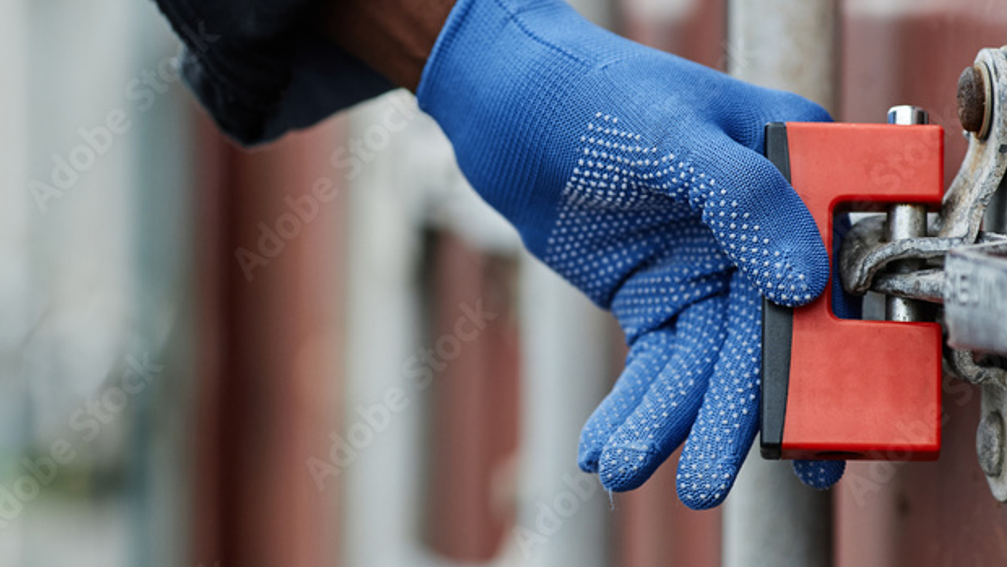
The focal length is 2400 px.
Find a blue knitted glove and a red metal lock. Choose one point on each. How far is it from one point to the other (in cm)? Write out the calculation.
Blue knitted glove: pixel (637, 215), depth ≈ 77.9 cm
Red metal lock: pixel (832, 350), depth ≈ 70.9 cm
Difference across the image ≈ 6.6 cm
Depth difference = 77.9 - 70.9 = 7.0 cm
Straight-line distance = √(difference across the image² + depth difference²) = √(6.6² + 7.0²) = 9.6 cm
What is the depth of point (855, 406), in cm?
70.4
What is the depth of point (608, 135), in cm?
75.6
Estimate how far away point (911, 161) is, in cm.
70.5
